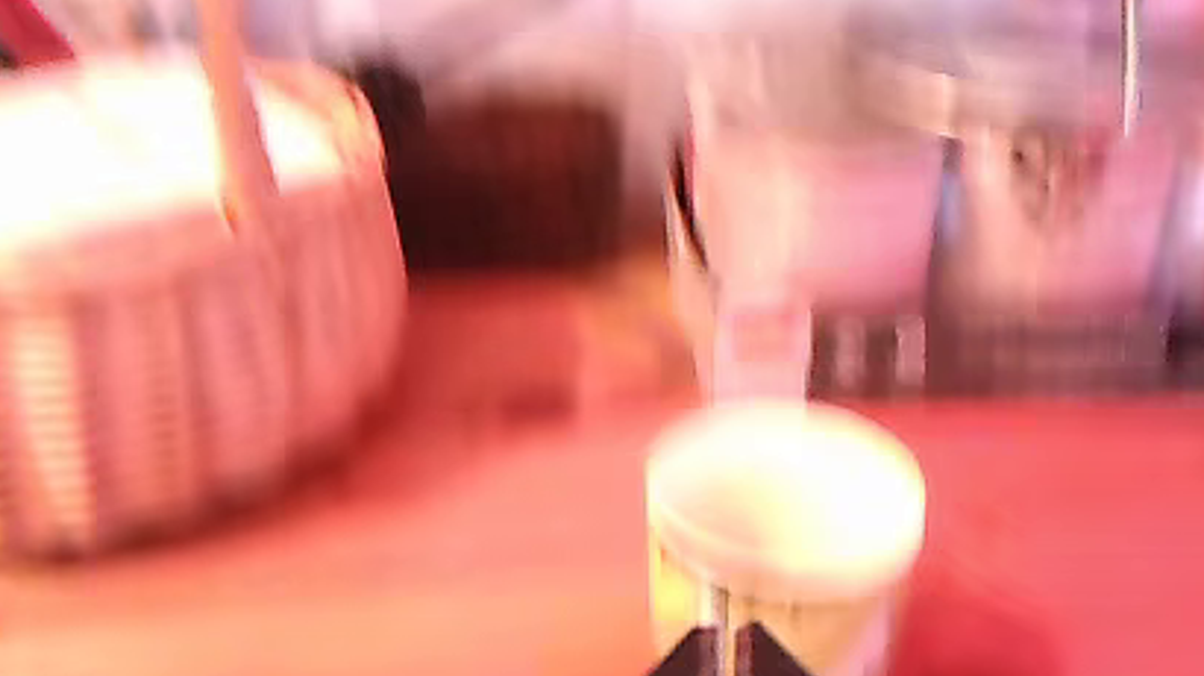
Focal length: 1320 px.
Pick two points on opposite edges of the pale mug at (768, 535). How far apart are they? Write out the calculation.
Actual size ≈ 7.6 cm
Opposite edges: (647, 501), (907, 575)
Size in the image = sqrt((907 - 647)^2 + (575 - 501)^2) = 270 px
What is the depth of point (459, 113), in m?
0.66
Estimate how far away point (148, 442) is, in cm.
45.4
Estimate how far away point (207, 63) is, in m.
0.42
